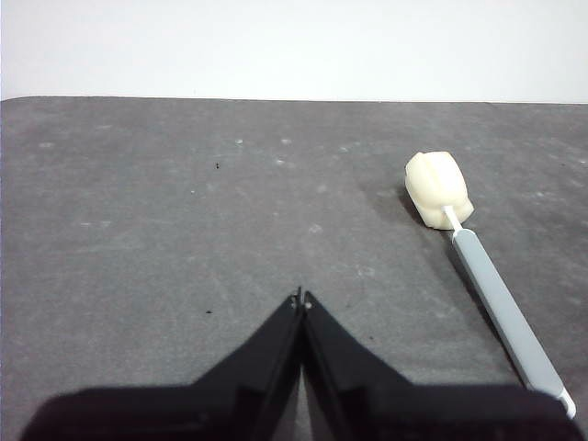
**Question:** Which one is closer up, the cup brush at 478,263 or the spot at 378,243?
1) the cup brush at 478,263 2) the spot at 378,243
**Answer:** 1

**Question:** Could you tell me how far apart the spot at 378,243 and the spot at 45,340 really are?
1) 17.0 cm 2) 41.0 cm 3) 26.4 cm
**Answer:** 3

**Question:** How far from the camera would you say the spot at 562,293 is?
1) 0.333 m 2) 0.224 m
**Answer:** 1

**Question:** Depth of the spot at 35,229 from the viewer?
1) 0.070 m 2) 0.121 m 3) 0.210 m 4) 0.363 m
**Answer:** 4

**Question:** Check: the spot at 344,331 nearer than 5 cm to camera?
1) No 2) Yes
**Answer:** 1

